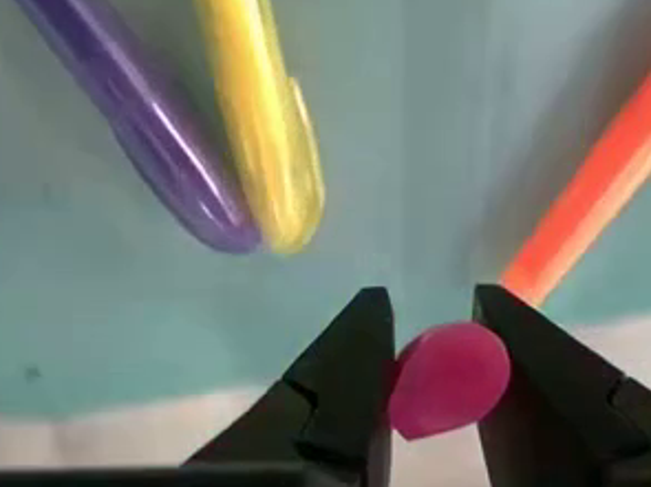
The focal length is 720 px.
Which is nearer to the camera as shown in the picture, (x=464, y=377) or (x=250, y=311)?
(x=464, y=377)

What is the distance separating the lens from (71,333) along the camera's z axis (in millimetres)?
164

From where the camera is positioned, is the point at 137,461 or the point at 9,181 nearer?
the point at 9,181

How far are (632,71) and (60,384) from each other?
5.71 inches

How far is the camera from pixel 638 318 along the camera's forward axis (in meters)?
0.19

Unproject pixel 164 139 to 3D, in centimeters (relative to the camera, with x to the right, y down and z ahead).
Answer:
(-2.9, -1.9, 13.0)

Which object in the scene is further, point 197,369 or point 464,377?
point 197,369

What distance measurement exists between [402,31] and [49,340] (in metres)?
0.10

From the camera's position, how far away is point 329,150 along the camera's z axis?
14.4cm

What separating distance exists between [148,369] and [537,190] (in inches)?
3.91

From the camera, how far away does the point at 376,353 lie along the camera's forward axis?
8.3cm

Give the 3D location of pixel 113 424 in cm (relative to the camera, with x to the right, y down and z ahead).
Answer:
(-5.2, 4.4, 18.3)

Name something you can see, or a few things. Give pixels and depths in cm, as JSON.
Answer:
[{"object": "pink marker", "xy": [446, 380], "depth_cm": 8.3}]

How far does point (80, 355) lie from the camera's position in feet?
0.55

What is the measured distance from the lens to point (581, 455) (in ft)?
0.20

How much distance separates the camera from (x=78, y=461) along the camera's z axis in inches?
7.46

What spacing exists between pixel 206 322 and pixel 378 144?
0.192ft

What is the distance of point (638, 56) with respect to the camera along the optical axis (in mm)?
141
